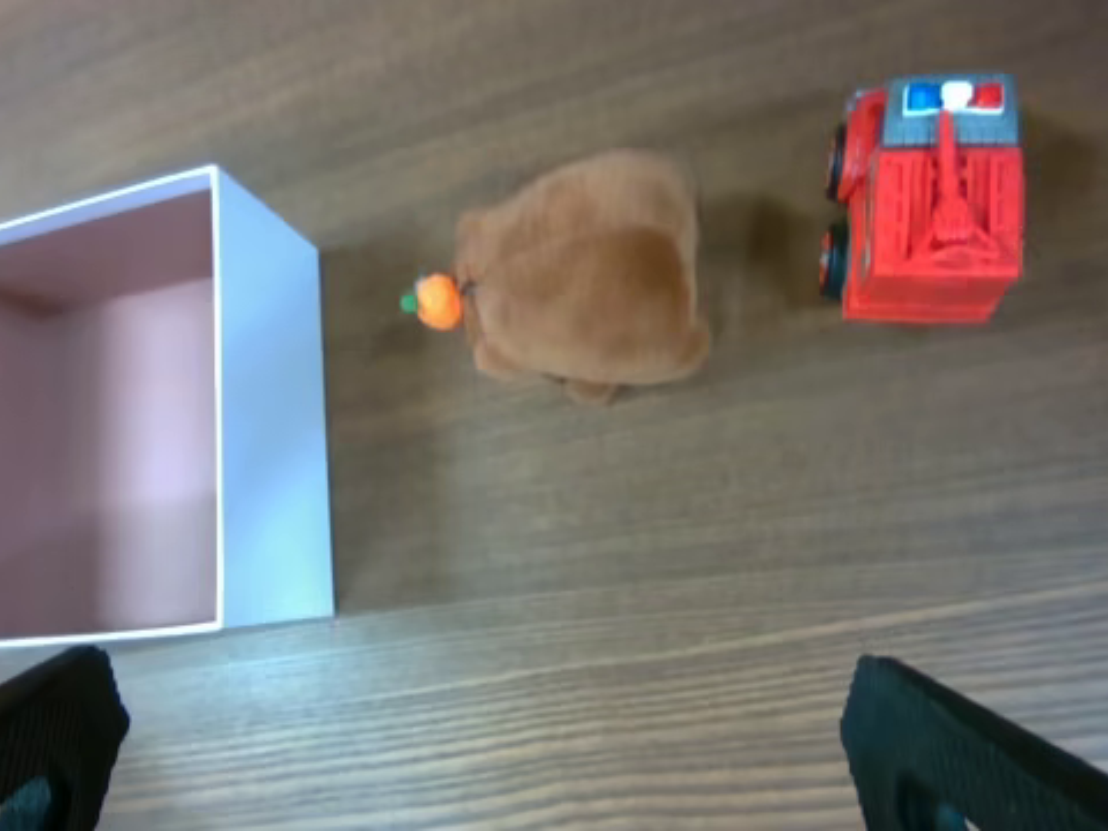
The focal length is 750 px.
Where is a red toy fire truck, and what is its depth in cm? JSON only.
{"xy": [919, 255], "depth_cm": 25.2}
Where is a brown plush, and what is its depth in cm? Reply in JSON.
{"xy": [575, 255], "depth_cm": 26.5}
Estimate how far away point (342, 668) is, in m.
0.353
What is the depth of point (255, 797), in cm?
35.3
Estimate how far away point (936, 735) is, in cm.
7.6
